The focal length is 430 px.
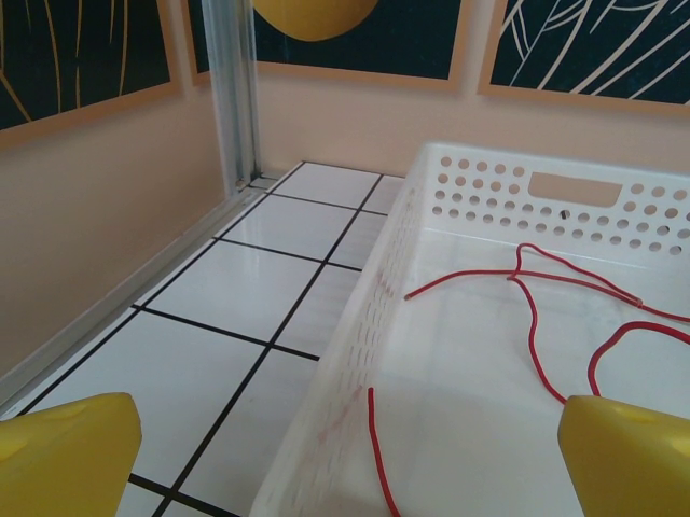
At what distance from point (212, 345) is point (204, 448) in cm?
7.2

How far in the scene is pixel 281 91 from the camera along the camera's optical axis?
1.618 feet

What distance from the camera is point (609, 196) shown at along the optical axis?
34.5 cm

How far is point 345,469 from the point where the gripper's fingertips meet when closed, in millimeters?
122

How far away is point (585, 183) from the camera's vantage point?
347 mm

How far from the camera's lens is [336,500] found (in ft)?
0.616

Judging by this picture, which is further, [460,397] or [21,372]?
[21,372]

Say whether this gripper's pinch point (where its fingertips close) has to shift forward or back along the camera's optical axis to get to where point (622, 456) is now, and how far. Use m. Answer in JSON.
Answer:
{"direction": "back", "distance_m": 0.019}

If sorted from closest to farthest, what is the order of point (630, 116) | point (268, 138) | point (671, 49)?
1. point (671, 49)
2. point (630, 116)
3. point (268, 138)

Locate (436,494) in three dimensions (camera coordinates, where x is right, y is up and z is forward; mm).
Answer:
(42, -107, 193)

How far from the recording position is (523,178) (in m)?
0.350

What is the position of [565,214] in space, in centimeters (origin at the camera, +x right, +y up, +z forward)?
(18.7, 3.9, 35.6)

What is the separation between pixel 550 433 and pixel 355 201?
28.6 centimetres

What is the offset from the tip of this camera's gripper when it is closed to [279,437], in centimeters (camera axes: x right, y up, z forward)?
(-3.4, -5.6, 12.3)

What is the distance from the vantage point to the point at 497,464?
20.6cm

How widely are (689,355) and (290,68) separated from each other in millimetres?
446

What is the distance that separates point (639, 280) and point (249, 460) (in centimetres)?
32.1

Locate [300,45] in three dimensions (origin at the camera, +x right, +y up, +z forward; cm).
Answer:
(-4.6, 23.4, 46.1)

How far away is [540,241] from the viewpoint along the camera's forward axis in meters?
0.367

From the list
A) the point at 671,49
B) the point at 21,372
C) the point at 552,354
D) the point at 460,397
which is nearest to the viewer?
the point at 460,397

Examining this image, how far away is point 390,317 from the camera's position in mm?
287

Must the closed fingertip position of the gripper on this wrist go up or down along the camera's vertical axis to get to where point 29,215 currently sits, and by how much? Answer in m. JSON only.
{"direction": "up", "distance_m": 0.065}

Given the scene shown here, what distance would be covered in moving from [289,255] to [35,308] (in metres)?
0.187

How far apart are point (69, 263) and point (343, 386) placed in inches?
10.25

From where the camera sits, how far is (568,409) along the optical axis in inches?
3.58

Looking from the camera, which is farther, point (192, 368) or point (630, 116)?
point (630, 116)

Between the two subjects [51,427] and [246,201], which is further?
[246,201]
